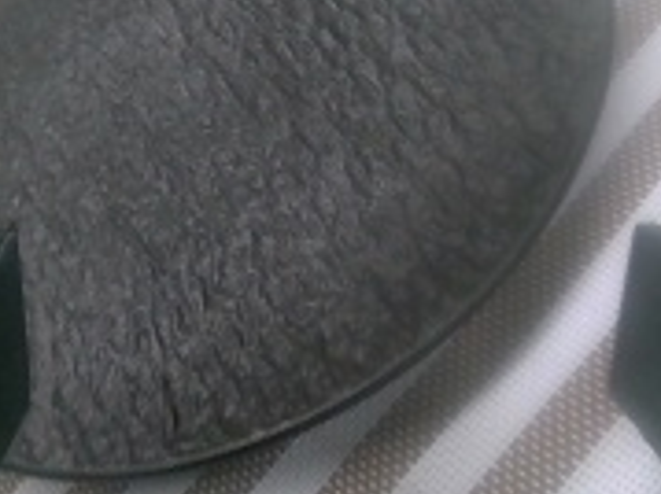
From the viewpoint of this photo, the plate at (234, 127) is 20.2 centimetres away.
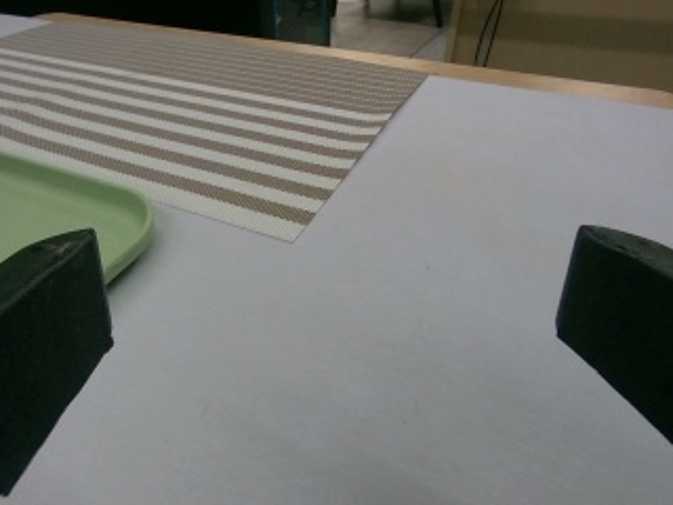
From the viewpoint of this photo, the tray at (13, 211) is 22.1 centimetres away.
